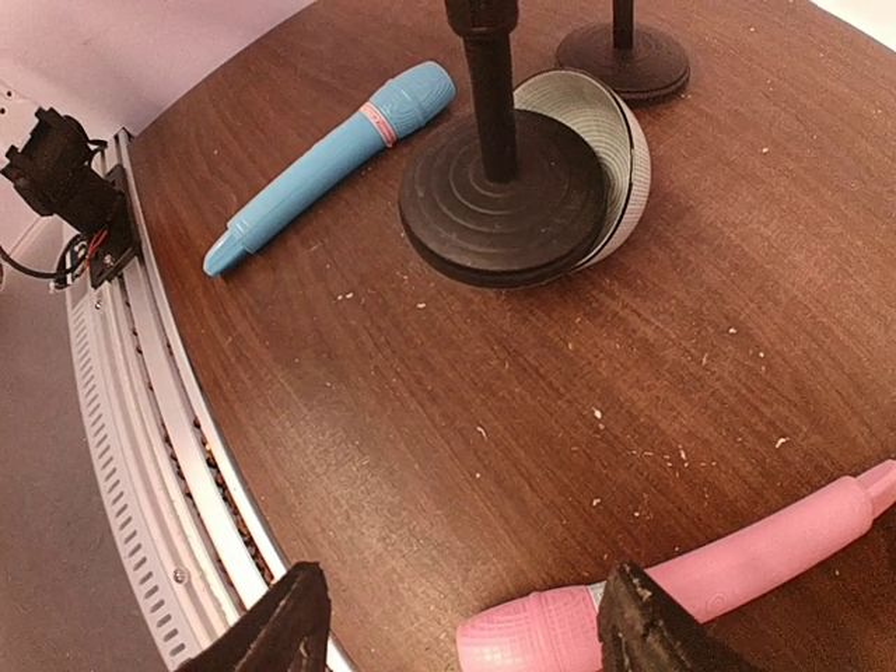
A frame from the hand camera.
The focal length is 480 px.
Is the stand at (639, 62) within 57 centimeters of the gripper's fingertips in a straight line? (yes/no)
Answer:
Yes.
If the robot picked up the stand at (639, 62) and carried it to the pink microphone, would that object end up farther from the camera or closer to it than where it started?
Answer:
Closer.
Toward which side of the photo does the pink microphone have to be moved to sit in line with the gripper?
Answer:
Left.
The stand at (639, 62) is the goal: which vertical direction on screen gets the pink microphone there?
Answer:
Up.
